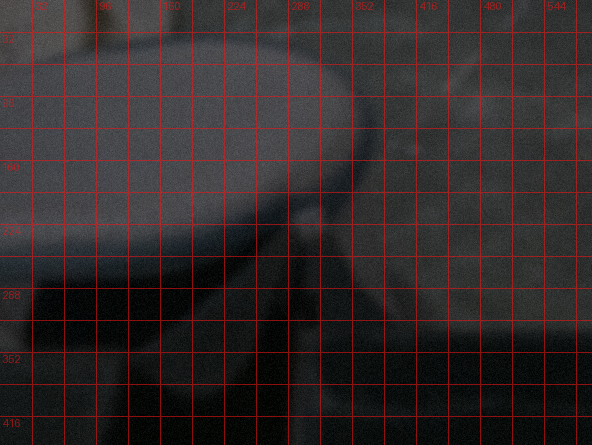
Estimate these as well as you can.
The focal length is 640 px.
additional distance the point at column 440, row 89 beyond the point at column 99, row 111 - 14.3 centimetres
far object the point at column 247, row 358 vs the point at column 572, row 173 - The point at column 572, row 173
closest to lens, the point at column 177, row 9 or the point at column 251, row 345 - The point at column 251, row 345
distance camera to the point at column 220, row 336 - 8.7 centimetres
